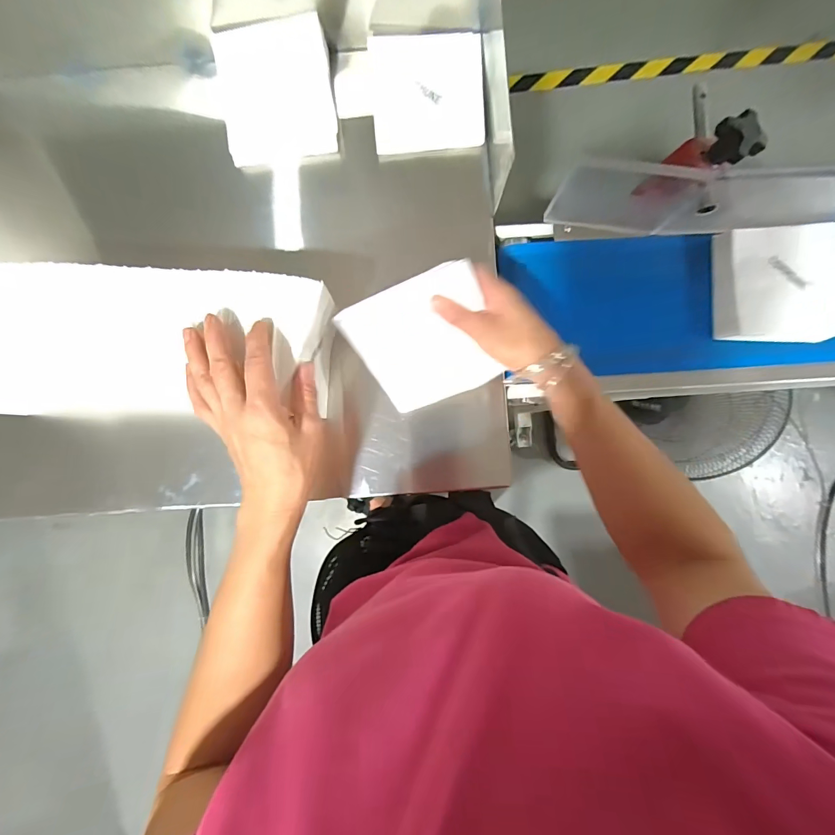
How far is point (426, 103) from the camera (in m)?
0.432
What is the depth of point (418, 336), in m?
0.367
